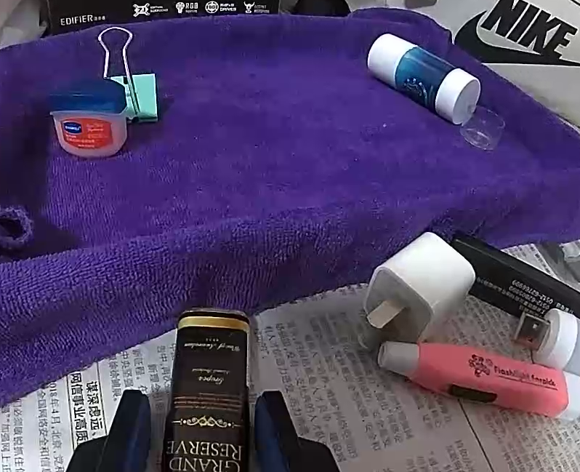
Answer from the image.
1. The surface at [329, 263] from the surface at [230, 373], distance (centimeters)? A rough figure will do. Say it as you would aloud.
five centimetres
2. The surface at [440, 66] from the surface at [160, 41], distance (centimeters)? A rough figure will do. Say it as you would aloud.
eighteen centimetres
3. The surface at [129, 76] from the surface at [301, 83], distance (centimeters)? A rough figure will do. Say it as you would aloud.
twelve centimetres
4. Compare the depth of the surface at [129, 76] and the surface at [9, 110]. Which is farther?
the surface at [129, 76]
